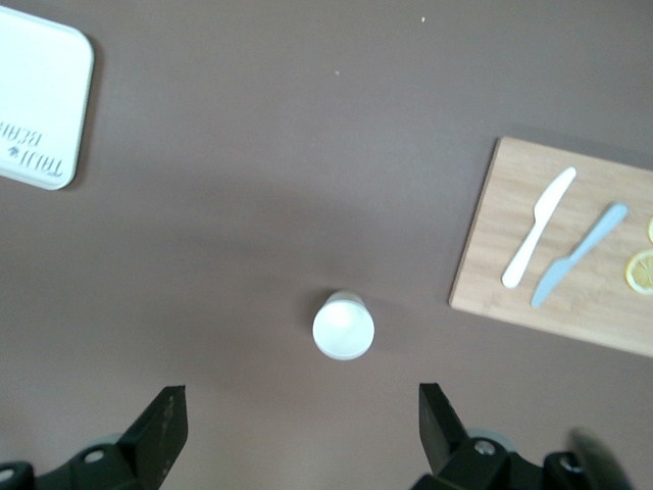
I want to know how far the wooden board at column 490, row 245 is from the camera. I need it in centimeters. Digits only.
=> 53.5
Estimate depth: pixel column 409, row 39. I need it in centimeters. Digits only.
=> 50.8
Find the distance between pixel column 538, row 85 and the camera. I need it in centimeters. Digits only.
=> 50.8
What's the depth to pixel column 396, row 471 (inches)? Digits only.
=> 24.2
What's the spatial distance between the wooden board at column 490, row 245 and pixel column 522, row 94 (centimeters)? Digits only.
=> 20.1
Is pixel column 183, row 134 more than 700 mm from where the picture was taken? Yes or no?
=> No
